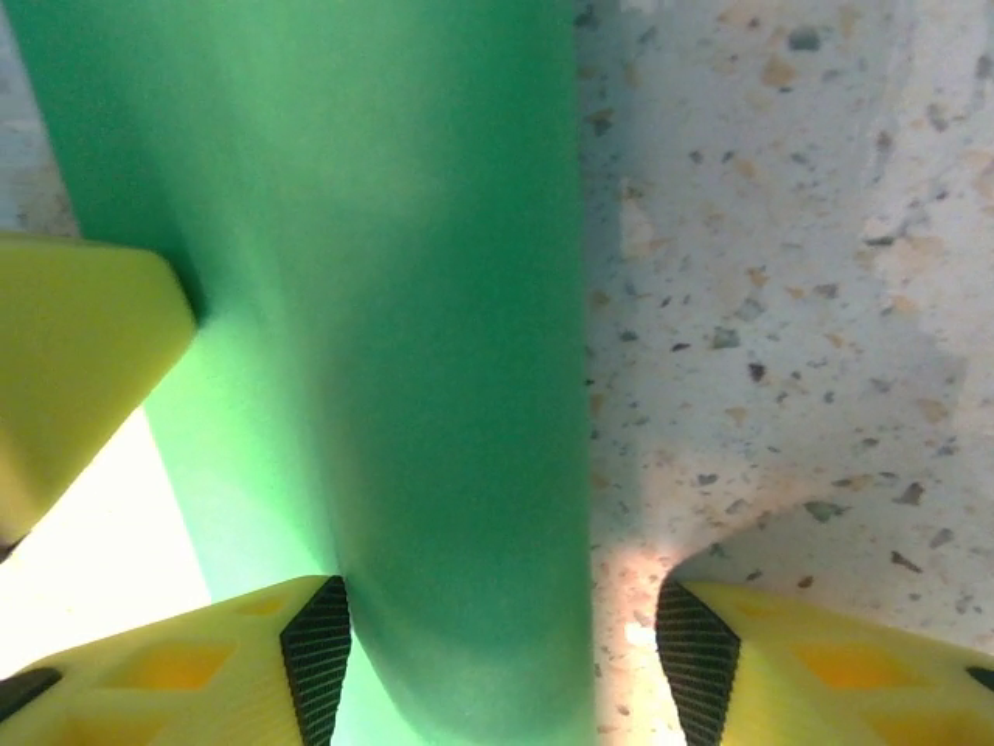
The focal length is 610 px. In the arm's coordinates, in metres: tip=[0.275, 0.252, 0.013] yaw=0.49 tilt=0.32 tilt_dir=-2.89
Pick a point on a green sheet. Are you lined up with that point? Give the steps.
Green sheet: pixel (350, 171)
Where the gripper would land: (508, 605)
Gap right in the picture ≈ -0.016 m
Gap up in the picture ≈ 0.063 m
Picture right, in the arm's axes = (cos(yaw), sin(yaw)) = (cos(0.49), sin(0.49)) = (0.882, 0.471)
Picture up, in the arm's axes = (-sin(yaw), cos(yaw)) = (-0.471, 0.882)
Move = gap right × picture right + gap up × picture up = -0.016 × (0.882, 0.471) + 0.063 × (-0.471, 0.882) = (-0.044, 0.048) m
New position = tip + move = (0.275, 0.252) + (-0.044, 0.048) = (0.231, 0.300) m
Distance to move = √((-0.044)² + 0.048²) = 0.065 m
Lined up (within 0.02 m)? 0.065 ≥ 0.02, so no
